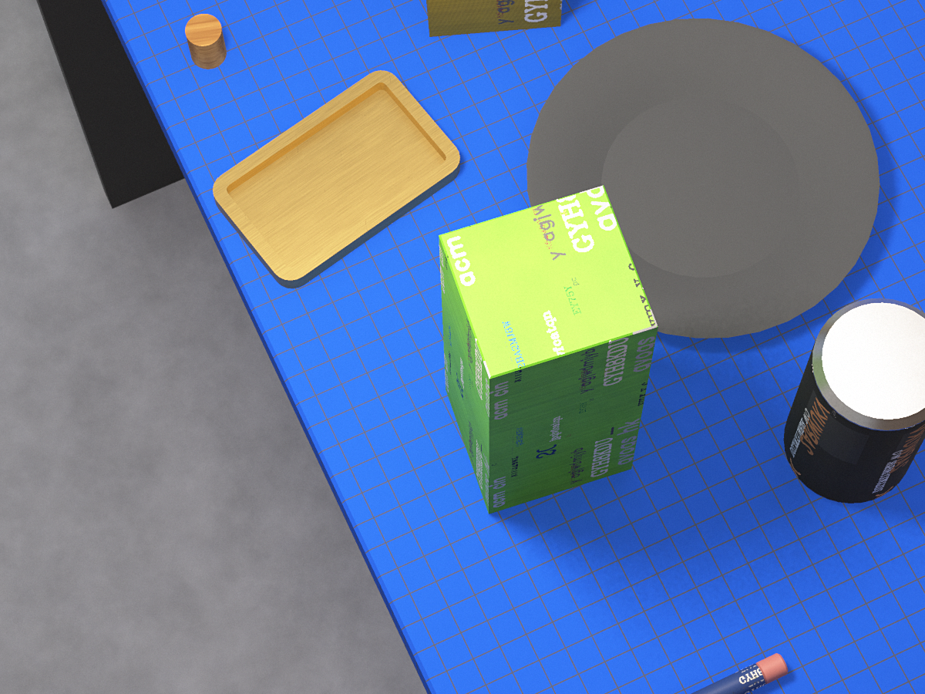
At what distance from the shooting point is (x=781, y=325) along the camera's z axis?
4.076 feet

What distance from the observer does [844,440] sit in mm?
1123

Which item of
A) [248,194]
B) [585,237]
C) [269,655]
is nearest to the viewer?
[585,237]

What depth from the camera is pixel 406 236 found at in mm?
1263

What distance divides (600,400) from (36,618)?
1.130 metres

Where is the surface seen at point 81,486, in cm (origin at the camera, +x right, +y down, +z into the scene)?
(-34.6, 12.7, 215.6)

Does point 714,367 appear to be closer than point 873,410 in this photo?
No

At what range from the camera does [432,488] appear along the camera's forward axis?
121.2 cm

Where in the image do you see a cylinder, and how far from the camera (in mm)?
(206,41), 1276 mm

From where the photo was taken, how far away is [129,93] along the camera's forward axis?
81.74 inches

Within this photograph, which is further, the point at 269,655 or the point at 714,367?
the point at 269,655

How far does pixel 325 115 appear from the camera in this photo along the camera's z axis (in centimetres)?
127.6

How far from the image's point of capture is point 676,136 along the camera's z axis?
127.8 centimetres

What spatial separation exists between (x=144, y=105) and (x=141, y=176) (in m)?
0.131

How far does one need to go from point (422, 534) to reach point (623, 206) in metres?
0.209

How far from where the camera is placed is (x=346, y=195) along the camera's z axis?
4.160ft

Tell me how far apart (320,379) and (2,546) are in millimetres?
979

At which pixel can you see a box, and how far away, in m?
(545, 347), 1.025 m

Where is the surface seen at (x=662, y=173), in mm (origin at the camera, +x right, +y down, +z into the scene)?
(107, -93, 1270)
